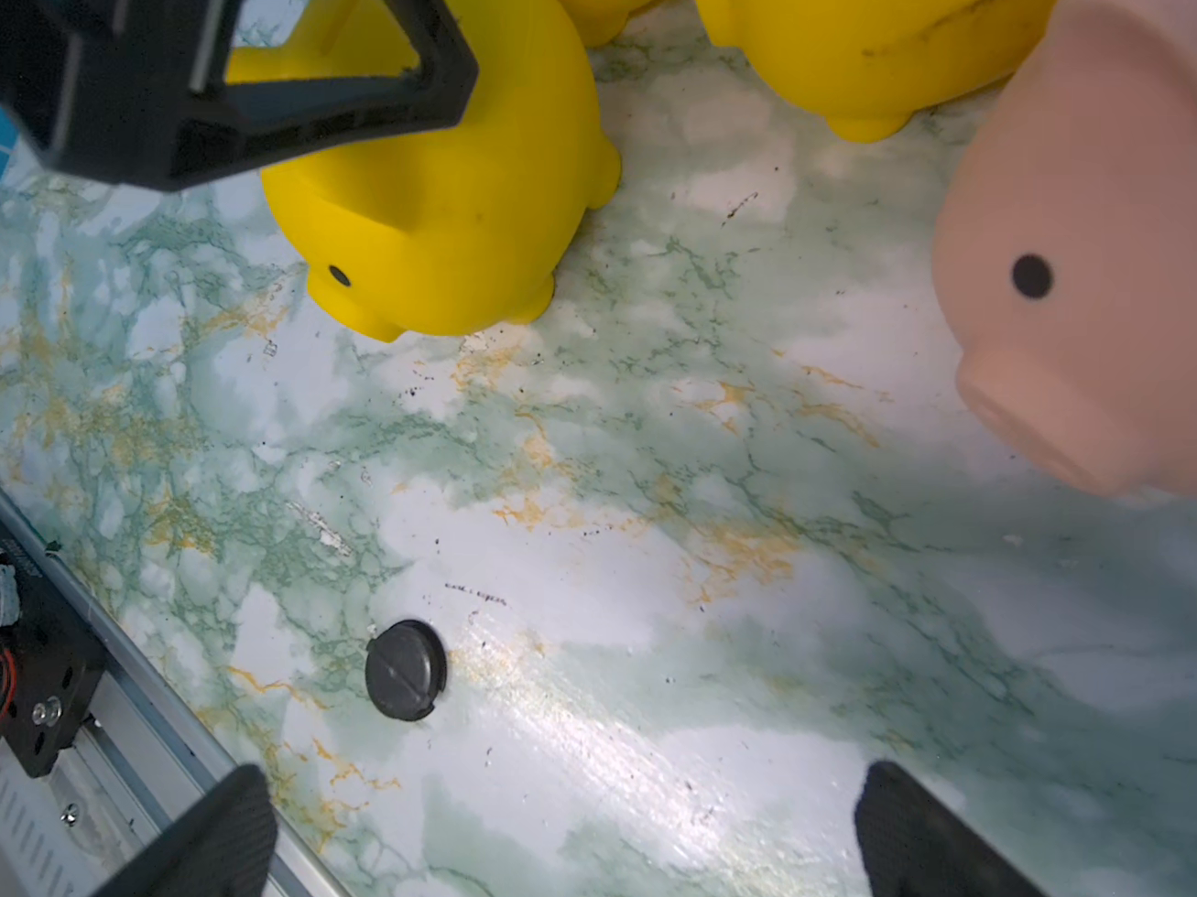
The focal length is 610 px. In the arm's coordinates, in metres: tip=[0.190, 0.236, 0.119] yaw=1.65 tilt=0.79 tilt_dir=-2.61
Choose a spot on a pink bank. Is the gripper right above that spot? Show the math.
Pink bank: pixel (1159, 243)
Spot straight below the gripper: (690, 701)
Offset right in the picture ≈ 0.092 m
Offset up in the picture ≈ 0.079 m
Picture right, in the arm's axes = (cos(yaw), sin(yaw)) = (cos(1.65), sin(1.65)) = (-0.079, 0.997)
Picture up, in the arm's axes = (-sin(yaw), cos(yaw)) = (-0.997, -0.079)
Move = offset right × picture right + offset up × picture up = 0.092 × (-0.079, 0.997) + 0.079 × (-0.997, -0.079) = (-0.086, 0.085) m
New position = tip + move = (0.190, 0.236) + (-0.086, 0.085) = (0.104, 0.321) m
Distance to move = √((-0.086)² + 0.085²) = 0.121 m
Lined up (within 0.02 m)? 0.121 ≥ 0.02, so no
